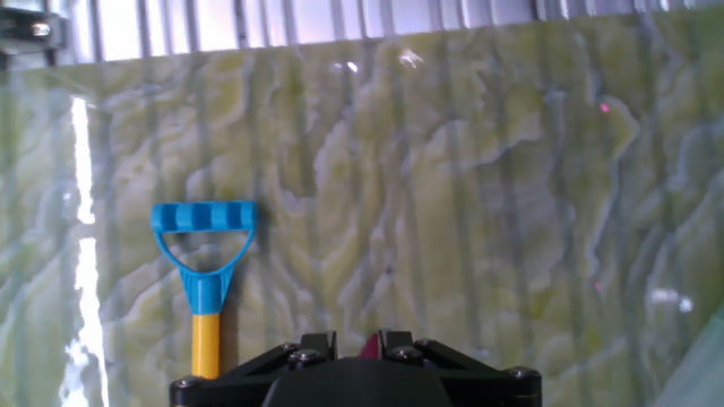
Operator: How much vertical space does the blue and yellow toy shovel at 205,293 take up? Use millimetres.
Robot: 25 mm.
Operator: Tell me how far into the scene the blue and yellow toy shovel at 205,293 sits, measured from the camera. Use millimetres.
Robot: 384 mm.
